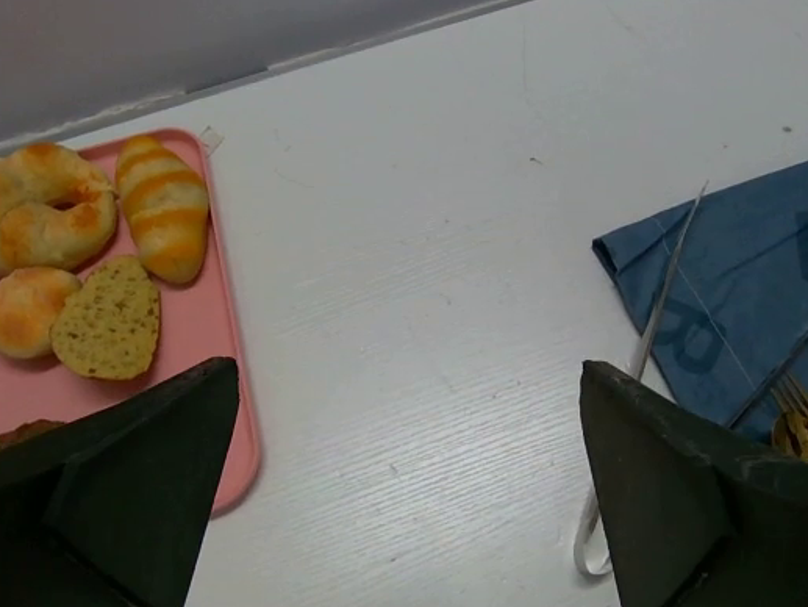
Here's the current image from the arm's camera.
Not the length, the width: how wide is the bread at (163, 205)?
about 0.058 metres
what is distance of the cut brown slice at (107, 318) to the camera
about 0.400 metres
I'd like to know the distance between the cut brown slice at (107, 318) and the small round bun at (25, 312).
about 0.050 metres
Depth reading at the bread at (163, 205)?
about 0.431 metres
